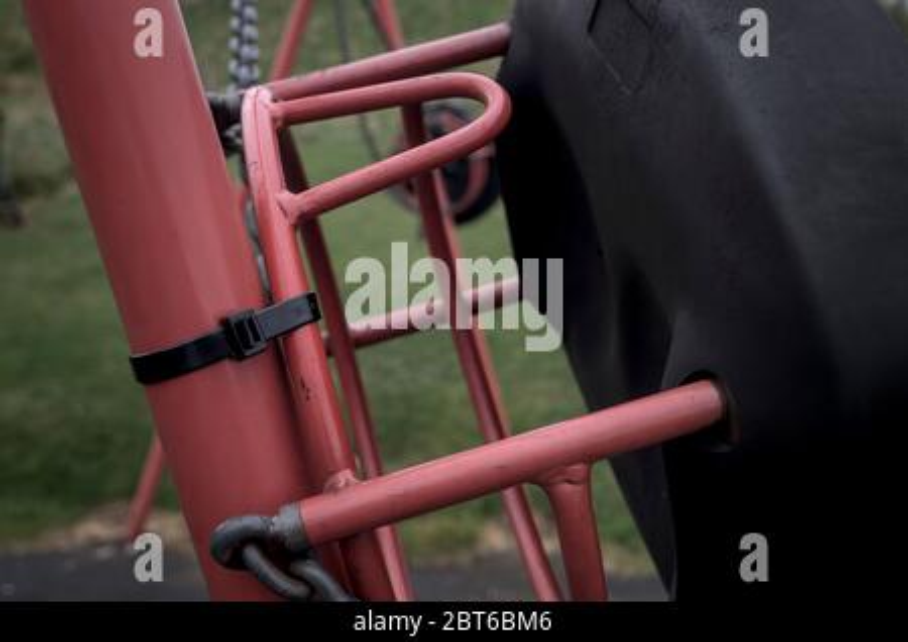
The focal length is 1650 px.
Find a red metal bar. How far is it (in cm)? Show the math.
Location: (303, 342)
Opposite edges: (247, 95), (368, 596)
Span in the image = √((368 - 247)² + (596 - 95)²) = 515 px
Real span ≈ 31.6 cm
Depth = focal length · real span / span in the image = 1650 · 31.6 / 515 = 101.2 cm
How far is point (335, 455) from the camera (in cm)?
99.7
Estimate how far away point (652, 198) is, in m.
1.021
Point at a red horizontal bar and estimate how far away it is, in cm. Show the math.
Location: (509, 463)
Opposite edges: (303, 523), (719, 398)
Span in the image = √((719 - 303)² + (523 - 398)²) = 434 px
Real span ≈ 24.5 cm
Depth = focal length · real span / span in the image = 1650 · 24.5 / 434 = 93.1 cm
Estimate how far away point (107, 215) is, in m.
1.029
